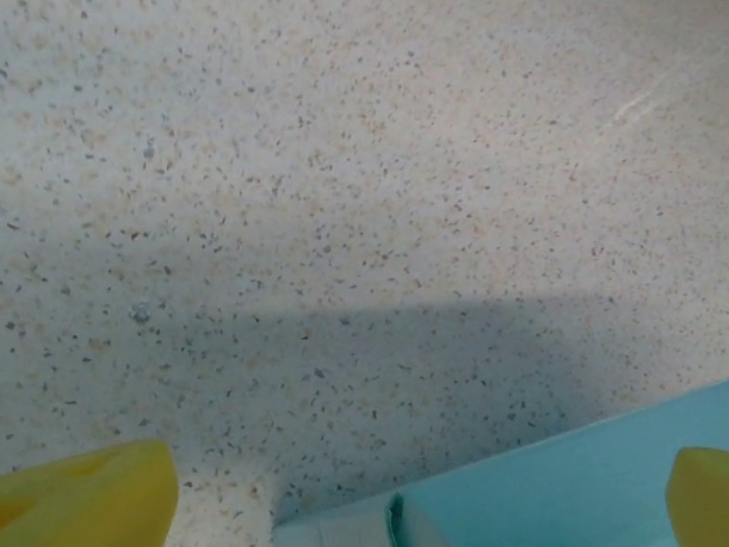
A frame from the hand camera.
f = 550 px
Prompt: Is the pale blue die-cut paper box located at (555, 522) left or right of the gripper, and by how much?
Options: left 3 cm | right 3 cm
Response: right 3 cm

Prompt: Distance of the pale blue die-cut paper box from the lens?
Options: 34 cm | 17 cm | 24 cm | 12 cm
Response: 12 cm

Prompt: how far is the pale blue die-cut paper box off the gripper line vertically in the hand cam
Options: up 3 cm | down 3 cm
Response: down 3 cm

